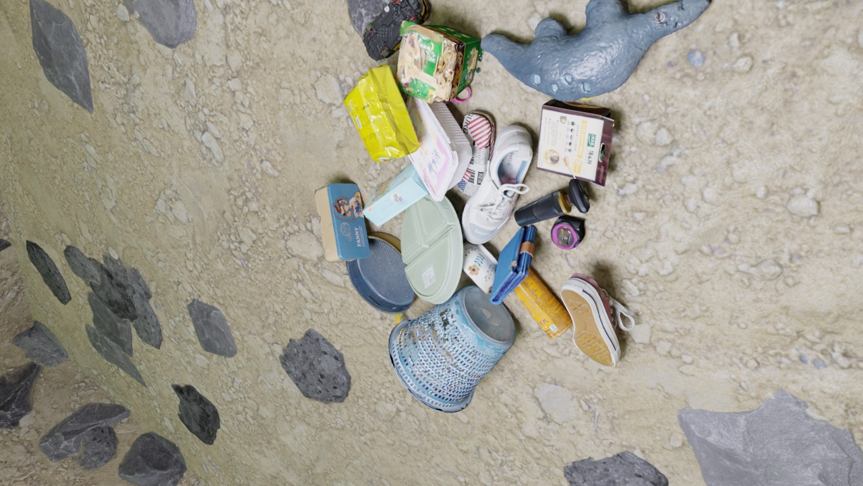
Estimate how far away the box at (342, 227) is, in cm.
134.7
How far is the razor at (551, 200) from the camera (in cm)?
108.3
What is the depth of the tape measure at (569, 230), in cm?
109.2
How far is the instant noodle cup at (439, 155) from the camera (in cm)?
112.1
